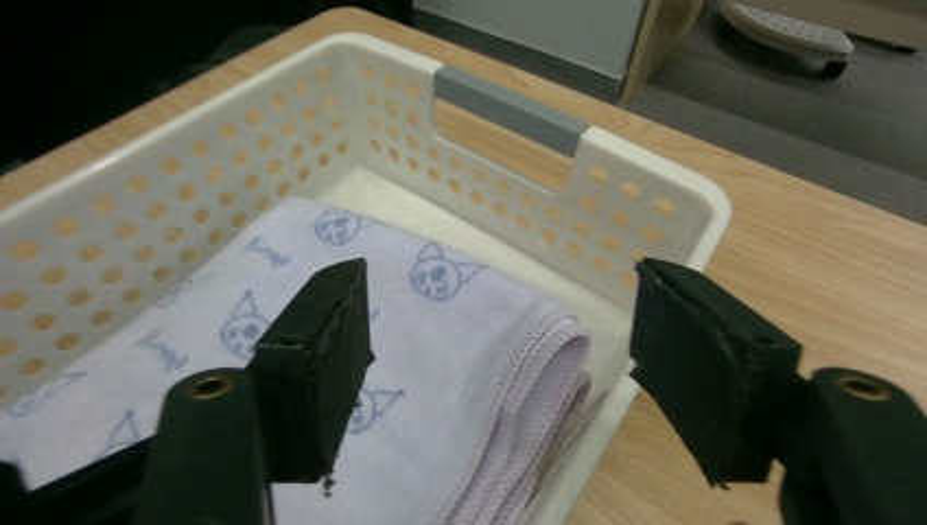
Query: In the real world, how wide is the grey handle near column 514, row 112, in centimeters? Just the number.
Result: 1.5
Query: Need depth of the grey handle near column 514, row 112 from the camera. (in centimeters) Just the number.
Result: 20.9
